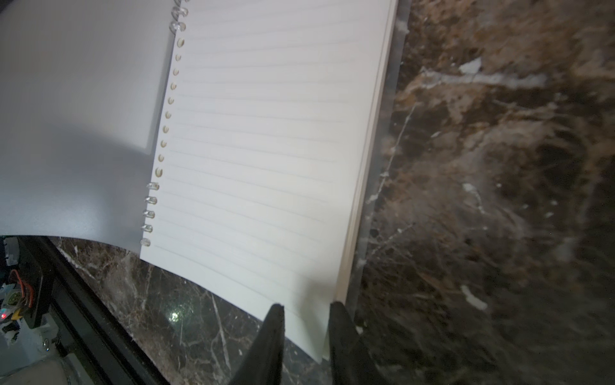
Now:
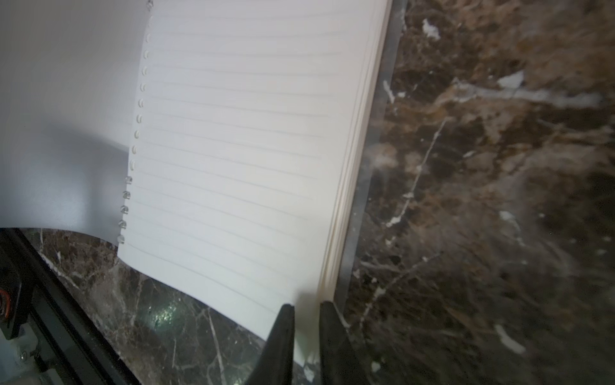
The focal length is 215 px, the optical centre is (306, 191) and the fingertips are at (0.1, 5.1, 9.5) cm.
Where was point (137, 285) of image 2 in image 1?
[147, 271]
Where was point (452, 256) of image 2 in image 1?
[423, 227]
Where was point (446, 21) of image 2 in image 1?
[414, 17]
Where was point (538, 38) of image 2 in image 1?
[493, 28]
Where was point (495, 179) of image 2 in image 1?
[458, 155]
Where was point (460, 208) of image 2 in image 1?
[429, 183]
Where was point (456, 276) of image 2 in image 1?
[427, 244]
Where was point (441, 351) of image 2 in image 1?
[415, 312]
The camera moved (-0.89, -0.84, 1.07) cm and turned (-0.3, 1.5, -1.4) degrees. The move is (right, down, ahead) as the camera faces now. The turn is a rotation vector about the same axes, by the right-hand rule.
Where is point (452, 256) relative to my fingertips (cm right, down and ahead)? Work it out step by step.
In image 1: (423, 227)
Lens distortion: small
With the camera's turn undone = (423, 227) rotated by (0.3, -1.5, 1.4) degrees = (415, 228)
Shift in x = 415 - 452 = -37 px
Pixels from centre = 415 - 306 = 109 px
Depth = (focal length * move right - pixels from centre * move ahead) / shift = (215 * (-0.89) - 109 * 1.07) / (-37) = (-191.35 - 116.63) / (-37) = -307.98 / (-37) = 8.3 cm
Right of the camera = (x - centre x) * depth / focal length = (452 - 306) * 8.3 / 215 = 5.6 cm
Down from the camera = (y - centre y) * depth / focal length = (256 - 191) * 8.3 / 215 = 2.5 cm
Offset = (right, down, depth) - fingertips = (5.6, 2.5, 8.3) - (0.1, 5.1, 9.5) = (5.5, -2.6, -1.2) cm
Is that point where the fingertips would close? no
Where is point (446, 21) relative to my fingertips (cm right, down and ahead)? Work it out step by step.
In image 1: (414, 17)
Lens distortion: small
With the camera's turn undone = (414, 17) rotated by (0.3, -1.5, 1.4) degrees = (412, 20)
Shift in x = 412 - 446 = -34 px
Pixels from centre = 412 - 306 = 106 px
Depth = (focal length * move right - pixels from centre * move ahead) / shift = (215 * (-0.89) - 106 * 1.07) / (-34) = (-191.35 - 113.42) / (-34) = -304.77 / (-34) = 9.0 cm
Right of the camera ~ 5.9 cm
Down from the camera ~ -6.6 cm
Offset = (right, down, depth) - fingertips = (5.9, -6.6, 9.0) - (0.1, 5.1, 9.5) = (5.8, -11.7, -0.5) cm
Is that point where the fingertips would close? no
